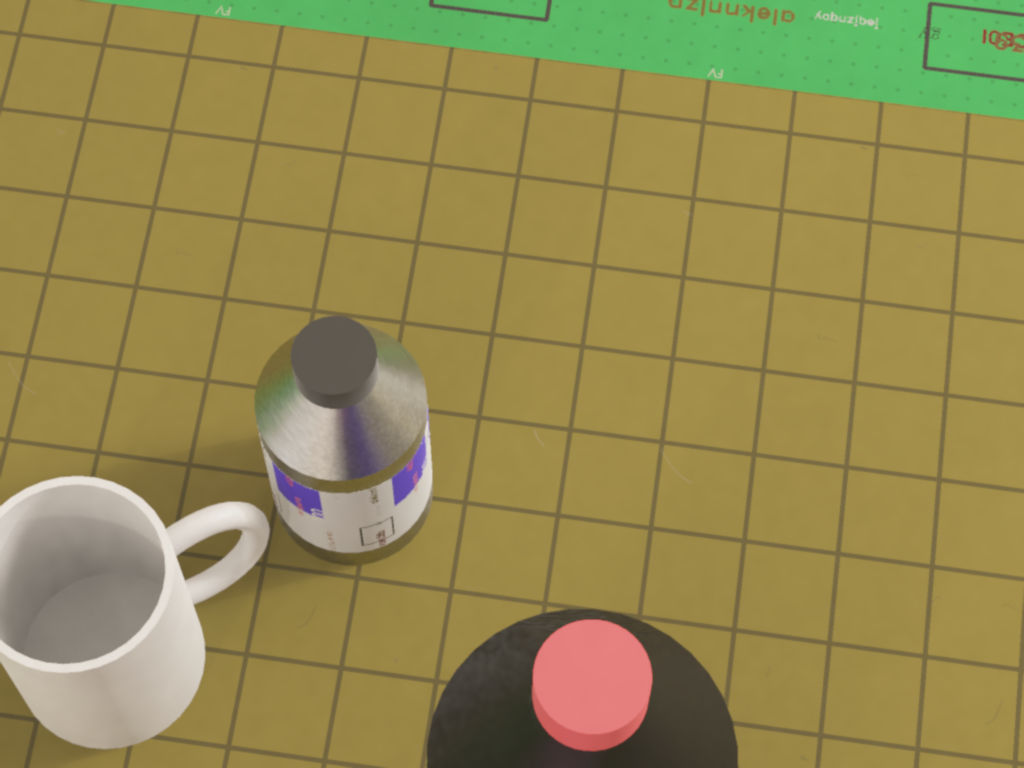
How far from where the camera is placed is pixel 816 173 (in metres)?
1.031

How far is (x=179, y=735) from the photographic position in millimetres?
932

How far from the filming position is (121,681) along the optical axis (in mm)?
863

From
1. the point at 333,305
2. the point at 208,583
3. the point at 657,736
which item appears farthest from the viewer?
the point at 333,305

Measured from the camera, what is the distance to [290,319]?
100.2 centimetres

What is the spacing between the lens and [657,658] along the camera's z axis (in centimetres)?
67.2

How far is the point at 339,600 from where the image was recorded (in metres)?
0.954

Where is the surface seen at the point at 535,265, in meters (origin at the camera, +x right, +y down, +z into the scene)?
(0.010, -0.049, 1.013)

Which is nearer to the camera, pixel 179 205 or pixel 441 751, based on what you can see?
pixel 441 751

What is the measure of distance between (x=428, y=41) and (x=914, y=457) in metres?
0.896

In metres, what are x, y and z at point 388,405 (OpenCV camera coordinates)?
(-0.044, 0.008, 0.871)

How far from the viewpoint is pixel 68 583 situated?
3.116 feet

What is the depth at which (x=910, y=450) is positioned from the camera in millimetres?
981

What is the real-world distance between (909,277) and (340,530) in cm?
26.4

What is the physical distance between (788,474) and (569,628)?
36.5 centimetres

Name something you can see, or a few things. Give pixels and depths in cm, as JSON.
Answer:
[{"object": "mug", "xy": [101, 598], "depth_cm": 95.0}]

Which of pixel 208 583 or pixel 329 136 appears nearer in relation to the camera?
pixel 208 583

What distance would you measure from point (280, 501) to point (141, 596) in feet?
0.228
